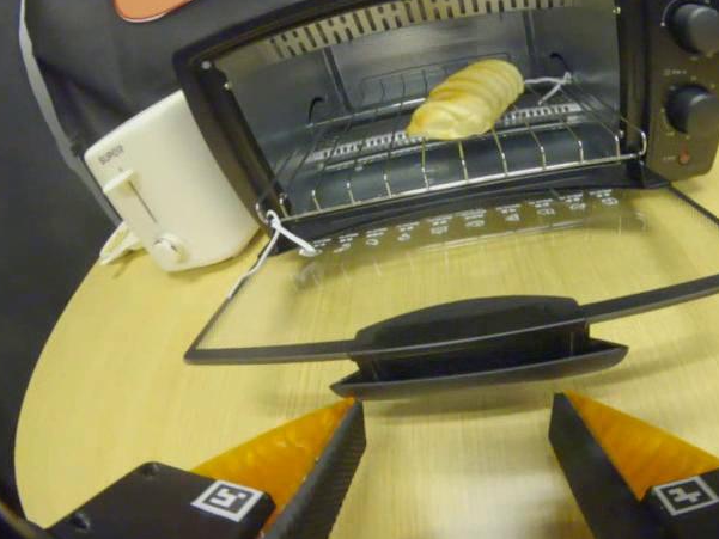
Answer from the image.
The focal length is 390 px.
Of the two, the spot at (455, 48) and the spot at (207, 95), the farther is the spot at (455, 48).
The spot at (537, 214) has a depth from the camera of 236 mm.
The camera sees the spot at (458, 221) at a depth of 260 mm.
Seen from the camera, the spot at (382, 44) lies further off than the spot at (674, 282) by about 179 mm.
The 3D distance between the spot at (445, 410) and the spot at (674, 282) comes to 141 mm.
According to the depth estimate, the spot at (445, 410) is 160 mm from the camera.
